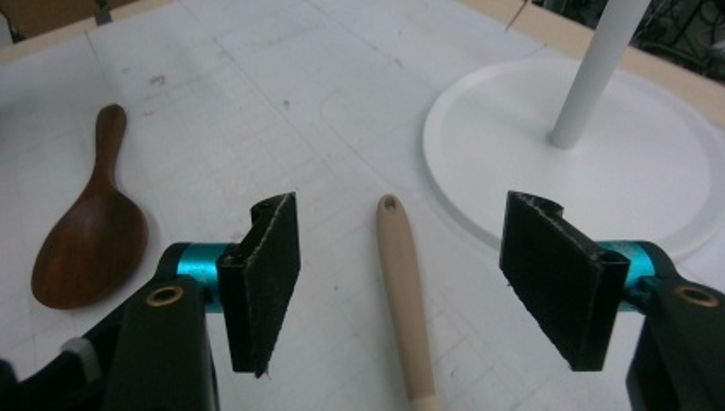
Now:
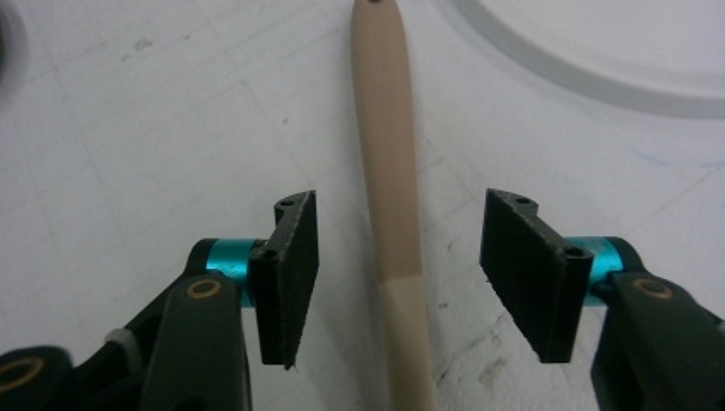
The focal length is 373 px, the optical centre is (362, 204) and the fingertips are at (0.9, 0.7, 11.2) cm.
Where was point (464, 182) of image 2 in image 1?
[458, 327]
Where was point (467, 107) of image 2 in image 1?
[455, 274]
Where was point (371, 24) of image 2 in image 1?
[389, 220]
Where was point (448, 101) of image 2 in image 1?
[442, 271]
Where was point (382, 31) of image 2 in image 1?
[396, 228]
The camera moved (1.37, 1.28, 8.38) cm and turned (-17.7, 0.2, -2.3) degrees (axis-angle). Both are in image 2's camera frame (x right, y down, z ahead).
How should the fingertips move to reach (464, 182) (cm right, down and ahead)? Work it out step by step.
Match in image 1: (458, 327)
Lens distortion: small
Corrected for the turn = (458, 327) rotated by (17.7, -0.2, 2.3) degrees = (449, 211)
Parallax in y = 211 - 182 = 29 px
Pixels from centre = 211 - 204 = 7 px
Depth = (focal length * move down - pixels from centre * move ahead) / parallax = (373 * 1.28 - 7 * 8.38) / 29 = (477.44 - 58.66) / 29 = 418.78 / 29 = 14.4 cm
Right of the camera = (x - centre x) * depth / focal length = (464 - 362) * 14.4 / 373 = 3.9 cm
Down from the camera = (y - centre y) * depth / focal length = (182 - 204) * 14.4 / 373 = -0.8 cm
From the fingertips = (right, down, depth) - fingertips = (3.9, -0.8, 14.4) - (0.9, 0.7, 11.2) = (3.0, -1.5, 3.2) cm
If I closed now, would that point be between the fingertips? no
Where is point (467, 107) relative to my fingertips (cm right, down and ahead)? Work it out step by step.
Match in image 1: (455, 274)
Lens distortion: small
Corrected for the turn = (455, 274) rotated by (17.7, -0.2, 2.3) degrees = (452, 161)
Parallax in y = 161 - 107 = 54 px
Pixels from centre = 161 - 204 = -43 px
Depth = (focal length * move down - pixels from centre * move ahead) / parallax = (373 * 1.28 - (-43) * 8.38) / 54 = (477.44 - (-360.34)) / 54 = 837.78 / 54 = 15.5 cm
Right of the camera = (x - centre x) * depth / focal length = (467 - 362) * 15.5 / 373 = 4.4 cm
Down from the camera = (y - centre y) * depth / focal length = (107 - 204) * 15.5 / 373 = -4.0 cm
From the fingertips = (right, down, depth) - fingertips = (4.4, -4.0, 15.5) - (0.9, 0.7, 11.2) = (3.5, -4.7, 4.3) cm
If I closed now, would that point be between the fingertips? no
